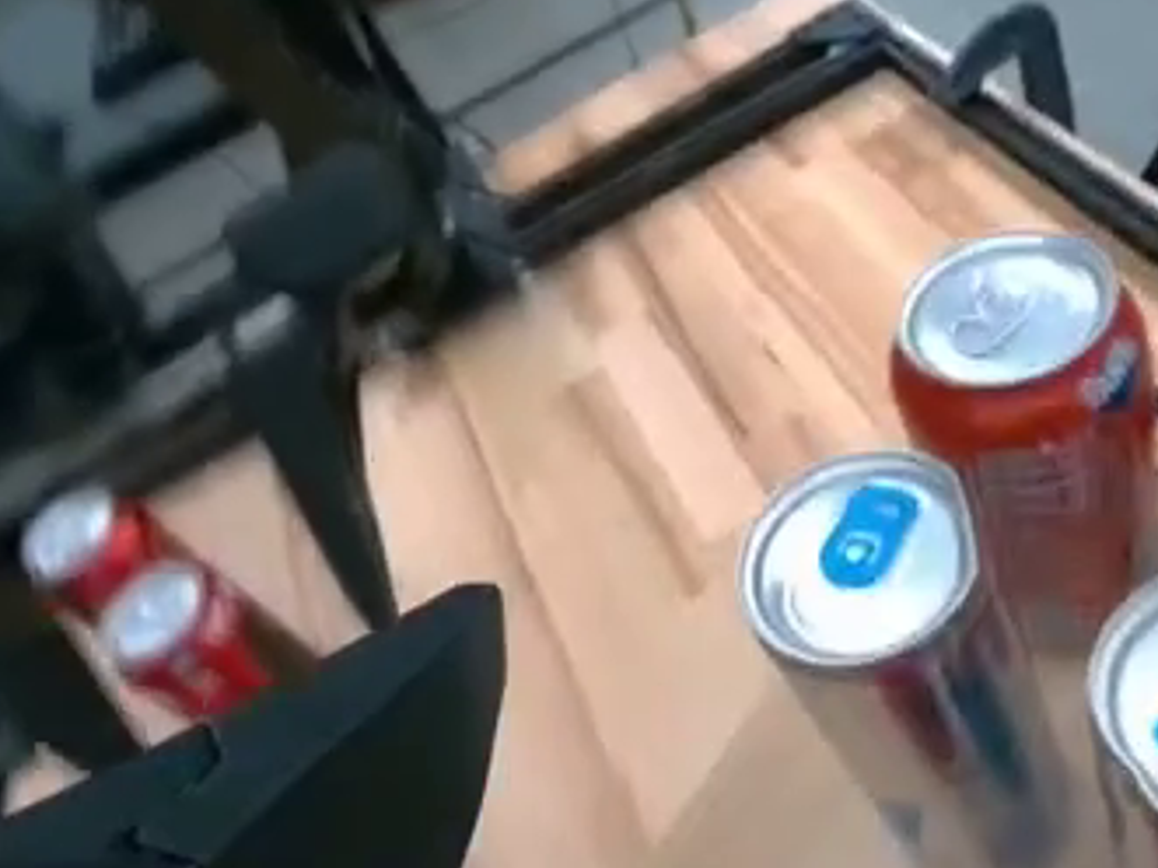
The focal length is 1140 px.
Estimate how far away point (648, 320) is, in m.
0.750
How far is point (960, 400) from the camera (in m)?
0.273
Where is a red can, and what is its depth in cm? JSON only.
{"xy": [176, 617], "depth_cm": 52.6}
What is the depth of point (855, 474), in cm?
24.7
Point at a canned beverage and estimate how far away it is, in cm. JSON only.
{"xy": [876, 617], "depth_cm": 22.2}
